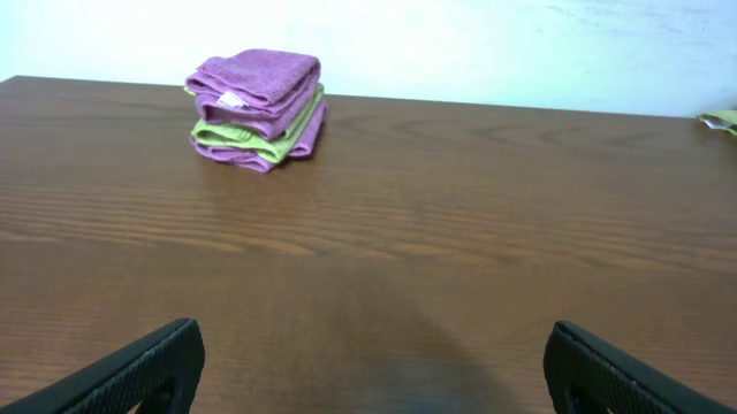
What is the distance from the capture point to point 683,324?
0.290 m

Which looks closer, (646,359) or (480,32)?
(646,359)

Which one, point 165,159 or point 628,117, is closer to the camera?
point 165,159

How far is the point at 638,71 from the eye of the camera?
22.95 inches

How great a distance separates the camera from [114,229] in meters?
0.333

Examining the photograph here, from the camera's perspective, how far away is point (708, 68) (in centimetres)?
57.8

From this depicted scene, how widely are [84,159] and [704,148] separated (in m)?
0.809

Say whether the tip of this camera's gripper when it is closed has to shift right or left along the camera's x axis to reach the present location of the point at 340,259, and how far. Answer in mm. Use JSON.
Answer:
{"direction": "left", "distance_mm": 26}

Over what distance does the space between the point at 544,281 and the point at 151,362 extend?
31.0cm

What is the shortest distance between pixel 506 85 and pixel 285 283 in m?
0.486

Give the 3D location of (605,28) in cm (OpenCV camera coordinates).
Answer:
(34.4, -26.5, 54.6)

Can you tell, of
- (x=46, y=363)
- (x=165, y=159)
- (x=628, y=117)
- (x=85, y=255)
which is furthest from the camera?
(x=628, y=117)

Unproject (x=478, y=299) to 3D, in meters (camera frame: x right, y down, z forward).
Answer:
(0.084, 0.073, 0.297)

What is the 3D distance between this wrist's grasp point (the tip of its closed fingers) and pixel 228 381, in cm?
18.2

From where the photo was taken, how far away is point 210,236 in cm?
33.4

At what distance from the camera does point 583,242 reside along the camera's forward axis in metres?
0.358

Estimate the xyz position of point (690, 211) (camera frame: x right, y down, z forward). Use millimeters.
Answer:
(354, 4, 411)

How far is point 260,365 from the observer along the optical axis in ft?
0.802

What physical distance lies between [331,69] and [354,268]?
0.384 m

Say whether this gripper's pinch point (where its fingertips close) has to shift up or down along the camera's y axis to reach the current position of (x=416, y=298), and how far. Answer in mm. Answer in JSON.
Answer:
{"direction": "down", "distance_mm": 38}

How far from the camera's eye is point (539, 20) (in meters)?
0.542

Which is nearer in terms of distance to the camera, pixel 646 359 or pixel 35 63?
pixel 646 359

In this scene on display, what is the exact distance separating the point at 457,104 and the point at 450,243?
0.326 m

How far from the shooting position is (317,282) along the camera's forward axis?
30.0 centimetres

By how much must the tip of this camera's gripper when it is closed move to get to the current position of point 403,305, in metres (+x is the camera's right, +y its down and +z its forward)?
(0.025, 0.042, 0.193)

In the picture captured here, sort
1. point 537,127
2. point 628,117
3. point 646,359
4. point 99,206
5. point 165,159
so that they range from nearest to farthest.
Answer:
point 646,359
point 99,206
point 165,159
point 537,127
point 628,117

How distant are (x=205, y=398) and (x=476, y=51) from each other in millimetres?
557
